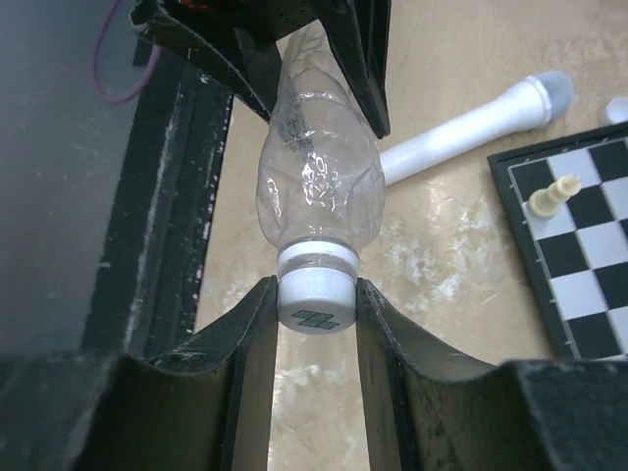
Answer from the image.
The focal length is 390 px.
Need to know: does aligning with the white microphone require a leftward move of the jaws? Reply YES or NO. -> NO
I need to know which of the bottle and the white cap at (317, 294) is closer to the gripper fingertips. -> The white cap
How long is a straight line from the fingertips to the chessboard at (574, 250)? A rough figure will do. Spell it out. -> Twenty-nine centimetres
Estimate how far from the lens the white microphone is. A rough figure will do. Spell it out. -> Thirty-four centimetres
